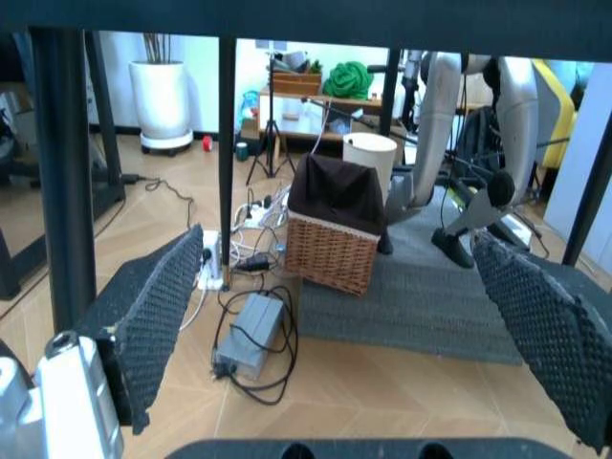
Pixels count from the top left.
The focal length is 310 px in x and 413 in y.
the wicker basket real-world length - 28.1 cm
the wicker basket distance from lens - 101.9 cm
